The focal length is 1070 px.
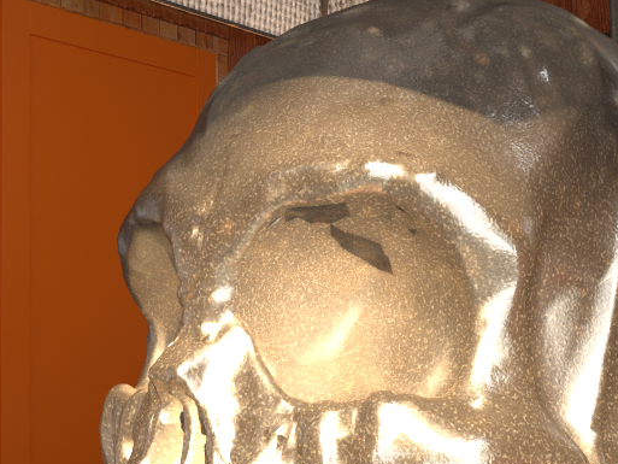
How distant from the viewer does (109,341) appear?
11.3 ft

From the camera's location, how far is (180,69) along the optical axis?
12.4 feet

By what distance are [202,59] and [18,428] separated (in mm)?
1463

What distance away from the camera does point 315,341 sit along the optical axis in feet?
0.69

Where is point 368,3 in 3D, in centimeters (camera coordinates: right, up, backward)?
(1, 5, -23)

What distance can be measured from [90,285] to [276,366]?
328 cm

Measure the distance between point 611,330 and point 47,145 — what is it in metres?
3.27

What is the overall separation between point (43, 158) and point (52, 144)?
58 millimetres

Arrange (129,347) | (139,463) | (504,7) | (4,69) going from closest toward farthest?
(139,463), (504,7), (4,69), (129,347)

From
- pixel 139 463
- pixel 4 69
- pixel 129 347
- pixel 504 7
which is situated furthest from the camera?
pixel 129 347

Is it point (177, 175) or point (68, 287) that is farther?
point (68, 287)

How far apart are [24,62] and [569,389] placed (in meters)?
3.28

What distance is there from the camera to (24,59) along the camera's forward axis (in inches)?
130

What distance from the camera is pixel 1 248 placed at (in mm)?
3177

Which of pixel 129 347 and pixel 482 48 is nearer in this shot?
pixel 482 48

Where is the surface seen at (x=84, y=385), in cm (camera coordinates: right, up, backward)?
(-70, -48, -336)

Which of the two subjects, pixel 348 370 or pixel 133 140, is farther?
pixel 133 140

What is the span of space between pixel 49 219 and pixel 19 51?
0.51 m

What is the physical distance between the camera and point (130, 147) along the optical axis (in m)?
3.59

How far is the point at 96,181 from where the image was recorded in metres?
3.47

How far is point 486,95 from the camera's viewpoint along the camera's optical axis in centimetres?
20

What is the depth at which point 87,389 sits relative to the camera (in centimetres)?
336

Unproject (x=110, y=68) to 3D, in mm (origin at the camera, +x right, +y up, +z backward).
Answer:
(-648, 532, -3555)
